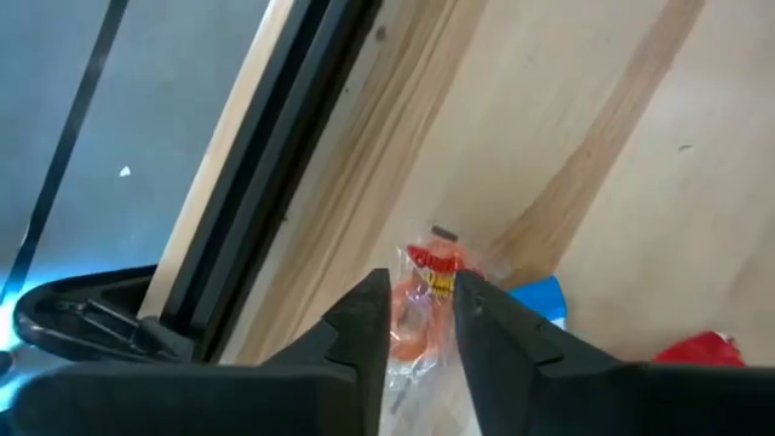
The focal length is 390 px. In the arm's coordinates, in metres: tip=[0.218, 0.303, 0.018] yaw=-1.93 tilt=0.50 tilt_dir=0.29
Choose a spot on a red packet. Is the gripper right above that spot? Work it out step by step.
Red packet: at (702, 353)
Going straight down, the gripper lands at: (443, 280)
Error right in the picture ≈ 0.075 m
Error up in the picture ≈ -0.020 m
Picture right, in the arm's axes = (cos(yaw), sin(yaw)) = (cos(-1.93), sin(-1.93)) = (-0.352, -0.936)
Picture up, in the arm's axes = (-sin(yaw), cos(yaw)) = (0.936, -0.352)
Move = error right * picture right + error up * picture up = 0.075 * (-0.352, -0.936) + (-0.020) * (0.936, -0.352) = (-0.045, -0.063) m
Target = tip + move = (0.218, 0.303) + (-0.045, -0.063) = (0.173, 0.240) m
Distance to move = sqrt((-0.045)^2 + (-0.063)^2) = 0.077 m
Lined up (within 0.02 m)? 0.077 >= 0.02, so no
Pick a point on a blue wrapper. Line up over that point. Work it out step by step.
Blue wrapper: at (539, 298)
Going straight down, the gripper lands at: (443, 280)
Error right in the picture ≈ 0.031 m
Error up in the picture ≈ -0.005 m
Picture right, in the arm's axes = (cos(yaw), sin(yaw)) = (cos(-1.93), sin(-1.93)) = (-0.352, -0.936)
Picture up, in the arm's axes = (-sin(yaw), cos(yaw)) = (0.936, -0.352)
Move = error right * picture right + error up * picture up = 0.031 * (-0.352, -0.936) + (-0.005) * (0.936, -0.352) = (-0.016, -0.027) m
Target = tip + move = (0.218, 0.303) + (-0.016, -0.027) = (0.202, 0.276) m
Distance to move = sqrt((-0.016)^2 + (-0.027)^2) = 0.031 m
Lined up to begin with (within 0.02 m)? 0.031 >= 0.02, so no
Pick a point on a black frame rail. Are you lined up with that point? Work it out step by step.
Black frame rail: at (262, 182)
Going straight down, the gripper lands at: (443, 280)
Error right in the picture ≈ -0.061 m
Error up in the picture ≈ 0.034 m
Picture right, in the arm's axes = (cos(yaw), sin(yaw)) = (cos(-1.93), sin(-1.93)) = (-0.352, -0.936)
Picture up, in the arm's axes = (-sin(yaw), cos(yaw)) = (0.936, -0.352)
Move = error right * picture right + error up * picture up = -0.061 * (-0.352, -0.936) + 0.034 * (0.936, -0.352) = (0.053, 0.045) m
Target = tip + move = (0.218, 0.303) + (0.053, 0.045) = (0.271, 0.348) m
Distance to move = sqrt(0.053^2 + 0.045^2) = 0.070 m
Lined up (within 0.02 m)? 0.070 >= 0.02, so no
